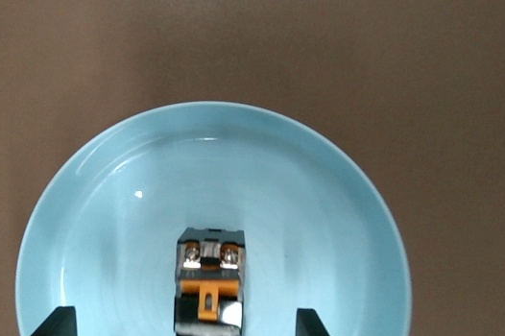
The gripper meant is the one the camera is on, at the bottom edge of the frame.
1. so is the light blue plate @ (228, 165) left of the tool tip or what
No
2. in my own camera frame should I move up or down so I'm pointing straight at the light blue plate @ (228, 165)
Up
3. gripper pushed 2 inches where it points... still short of the light blue plate @ (228, 165)?
No
